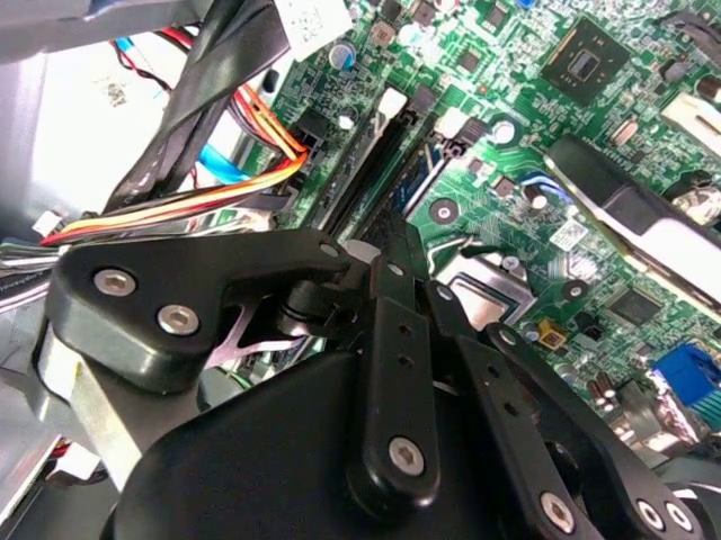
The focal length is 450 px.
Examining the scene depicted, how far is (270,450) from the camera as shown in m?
0.06

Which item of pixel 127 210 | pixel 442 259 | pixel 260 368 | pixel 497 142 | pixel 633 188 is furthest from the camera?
pixel 260 368

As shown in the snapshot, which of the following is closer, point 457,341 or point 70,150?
point 457,341

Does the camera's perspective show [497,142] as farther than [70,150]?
No

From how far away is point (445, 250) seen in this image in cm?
19.5

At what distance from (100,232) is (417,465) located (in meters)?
0.12

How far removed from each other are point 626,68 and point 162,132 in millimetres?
152

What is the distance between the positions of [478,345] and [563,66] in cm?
10.9

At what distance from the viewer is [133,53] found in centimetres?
11.7

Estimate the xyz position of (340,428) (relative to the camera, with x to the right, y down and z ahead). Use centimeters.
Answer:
(-0.3, 2.7, 7.3)

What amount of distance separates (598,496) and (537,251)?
125 mm

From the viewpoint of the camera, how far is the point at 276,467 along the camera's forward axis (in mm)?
62

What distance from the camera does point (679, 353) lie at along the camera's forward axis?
218 millimetres

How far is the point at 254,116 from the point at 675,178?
0.16 metres

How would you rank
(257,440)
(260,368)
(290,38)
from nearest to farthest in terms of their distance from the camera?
(257,440)
(290,38)
(260,368)

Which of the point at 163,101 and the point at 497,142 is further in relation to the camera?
the point at 497,142

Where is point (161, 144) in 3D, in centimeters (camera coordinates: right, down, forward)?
(-5.1, -3.1, 11.4)

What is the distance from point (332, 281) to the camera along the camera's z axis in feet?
0.40

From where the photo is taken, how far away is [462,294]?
20.2 centimetres

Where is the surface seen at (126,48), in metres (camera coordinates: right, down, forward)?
(-0.061, -0.057, 0.116)

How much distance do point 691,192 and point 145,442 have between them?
198 mm

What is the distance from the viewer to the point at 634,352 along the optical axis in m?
0.22

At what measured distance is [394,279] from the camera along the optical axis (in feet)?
0.41
